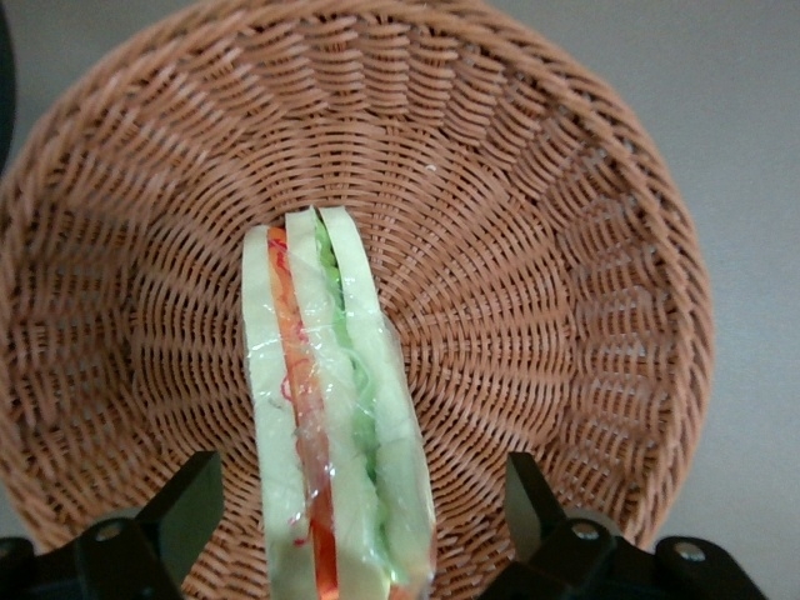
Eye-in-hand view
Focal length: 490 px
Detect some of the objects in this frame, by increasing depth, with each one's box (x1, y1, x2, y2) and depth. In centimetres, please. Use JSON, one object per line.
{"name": "wrapped sandwich", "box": [242, 208, 435, 600], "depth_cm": 13.4}
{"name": "brown wicker basket", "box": [0, 0, 711, 600], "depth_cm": 22.6}

